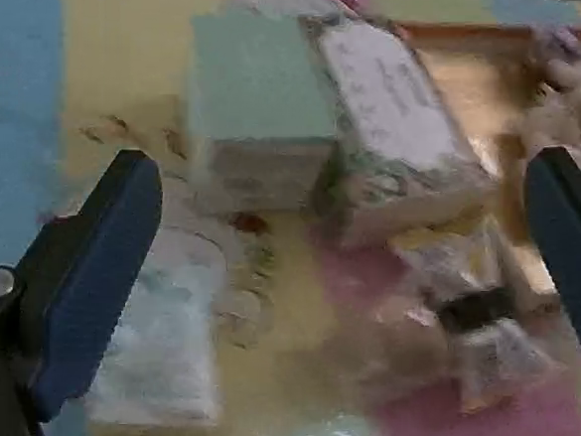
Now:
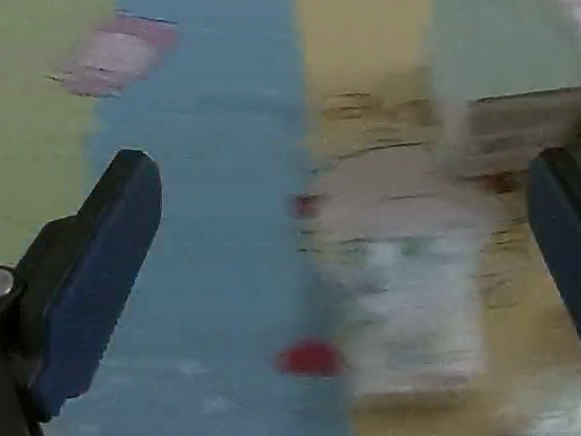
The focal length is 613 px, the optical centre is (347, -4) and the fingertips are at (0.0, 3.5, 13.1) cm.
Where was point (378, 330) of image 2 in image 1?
[116, 359]
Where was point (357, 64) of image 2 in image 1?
[115, 87]
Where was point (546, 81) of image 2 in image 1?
[296, 128]
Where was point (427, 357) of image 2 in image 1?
[163, 390]
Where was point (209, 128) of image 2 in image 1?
out of view
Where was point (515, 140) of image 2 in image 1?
[256, 183]
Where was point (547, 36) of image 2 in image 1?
[304, 81]
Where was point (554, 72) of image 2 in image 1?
[306, 118]
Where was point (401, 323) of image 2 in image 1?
[137, 355]
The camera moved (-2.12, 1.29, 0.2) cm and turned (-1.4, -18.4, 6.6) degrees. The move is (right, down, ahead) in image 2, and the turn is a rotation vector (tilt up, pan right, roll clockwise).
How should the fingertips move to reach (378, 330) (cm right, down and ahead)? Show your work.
In image 1: (116, 359)
Lens distortion: too large to triangulate
Estimated depth ≈ 22.3 cm
Right of the camera ≈ 1.3 cm
Down from the camera ≈ 13.6 cm
Offset = (right, down, depth) - fingertips = (1.3, 13.6, 22.3) - (0.0, 3.5, 13.1) = (1.3, 10.1, 9.2) cm
Is that point where the fingertips would close? no
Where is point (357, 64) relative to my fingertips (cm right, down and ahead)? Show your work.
In image 1: (115, 87)
Lens distortion: too large to triangulate
Estimated depth ≈ 38.1 cm
Right of the camera = (x - centre x) · depth / focal length = (357 - 347) · 38.1 / 613 = 0.6 cm
Down from the camera = (y - centre y) · depth / focal length = (64 - (-4)) · 38.1 / 613 = 4.2 cm
Offset = (right, down, depth) - fingertips = (0.6, 4.2, 38.1) - (0.0, 3.5, 13.1) = (0.6, 0.7, 25.0) cm
Is that point where the fingertips would close? no
